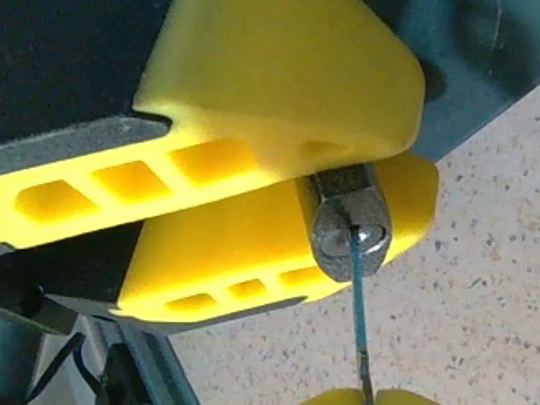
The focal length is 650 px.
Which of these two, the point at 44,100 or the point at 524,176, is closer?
the point at 44,100

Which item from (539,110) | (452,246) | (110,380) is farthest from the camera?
(110,380)

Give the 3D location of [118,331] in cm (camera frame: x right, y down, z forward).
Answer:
(-12.2, 10.6, 56.1)

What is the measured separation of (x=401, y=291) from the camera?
0.901ft

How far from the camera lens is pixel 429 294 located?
0.259 m

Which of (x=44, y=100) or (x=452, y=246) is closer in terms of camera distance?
(x=44, y=100)

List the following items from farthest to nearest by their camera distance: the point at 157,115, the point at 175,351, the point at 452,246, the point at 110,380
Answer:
the point at 110,380
the point at 175,351
the point at 452,246
the point at 157,115

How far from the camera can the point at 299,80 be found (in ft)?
0.282

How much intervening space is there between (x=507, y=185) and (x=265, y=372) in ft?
0.623

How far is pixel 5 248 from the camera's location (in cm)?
10.2

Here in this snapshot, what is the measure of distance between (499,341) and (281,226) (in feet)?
0.464

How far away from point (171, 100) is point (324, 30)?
1.01 inches

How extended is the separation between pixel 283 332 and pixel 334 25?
27.7 cm

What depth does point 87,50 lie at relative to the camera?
0.083 meters

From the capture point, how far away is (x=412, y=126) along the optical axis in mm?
94

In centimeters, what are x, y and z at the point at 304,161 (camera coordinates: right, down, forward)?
(0.5, -0.6, 9.1)

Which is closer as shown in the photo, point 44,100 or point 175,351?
point 44,100

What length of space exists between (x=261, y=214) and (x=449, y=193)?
0.152 m

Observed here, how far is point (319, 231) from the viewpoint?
0.100 metres

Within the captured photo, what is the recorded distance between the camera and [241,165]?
89mm

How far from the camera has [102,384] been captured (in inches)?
21.49

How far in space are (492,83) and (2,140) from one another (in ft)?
0.234

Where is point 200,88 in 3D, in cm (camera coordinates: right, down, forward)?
(-0.8, -1.4, 7.9)
